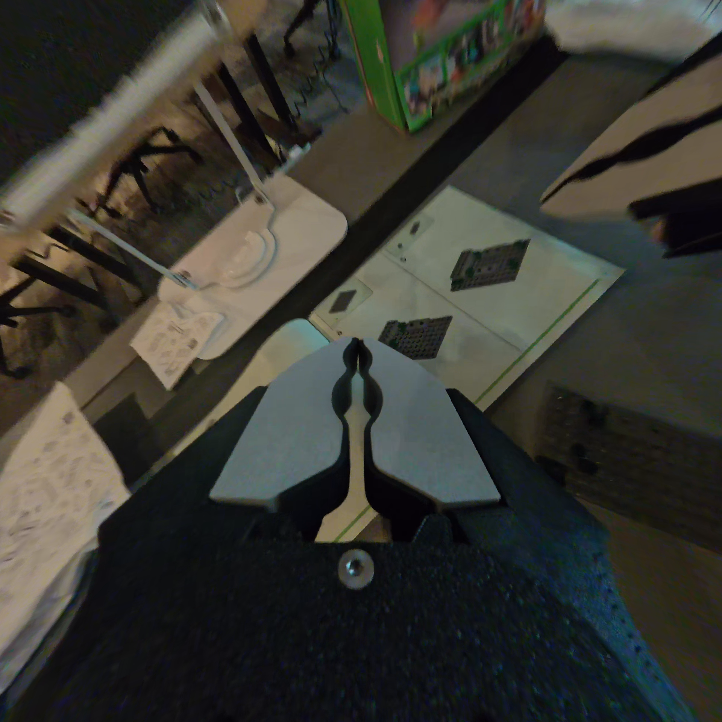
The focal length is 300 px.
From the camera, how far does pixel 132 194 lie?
6.306 feet

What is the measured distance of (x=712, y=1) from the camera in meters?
0.27

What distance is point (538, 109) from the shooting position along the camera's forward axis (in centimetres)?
31.2

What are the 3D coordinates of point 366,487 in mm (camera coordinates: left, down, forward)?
(-1, 32, 77)

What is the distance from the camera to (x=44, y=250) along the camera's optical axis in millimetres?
2020

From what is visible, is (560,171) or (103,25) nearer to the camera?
(103,25)

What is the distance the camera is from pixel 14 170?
0.614 feet

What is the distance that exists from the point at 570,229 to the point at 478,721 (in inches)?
12.47

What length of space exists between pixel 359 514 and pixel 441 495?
0.18 metres

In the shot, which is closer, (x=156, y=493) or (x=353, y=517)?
(x=156, y=493)

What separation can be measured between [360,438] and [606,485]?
16.2 cm

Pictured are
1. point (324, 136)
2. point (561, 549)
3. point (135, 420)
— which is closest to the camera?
point (561, 549)

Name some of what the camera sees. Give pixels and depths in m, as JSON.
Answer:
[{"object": "green set box", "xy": [449, 66], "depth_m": 0.318}]

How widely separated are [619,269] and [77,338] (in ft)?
7.04

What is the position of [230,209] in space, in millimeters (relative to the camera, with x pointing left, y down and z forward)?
(676, -783, 1567)

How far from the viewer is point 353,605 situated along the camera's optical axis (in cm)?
4.5

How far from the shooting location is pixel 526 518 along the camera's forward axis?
6.1cm

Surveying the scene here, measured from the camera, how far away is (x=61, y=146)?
0.19 meters
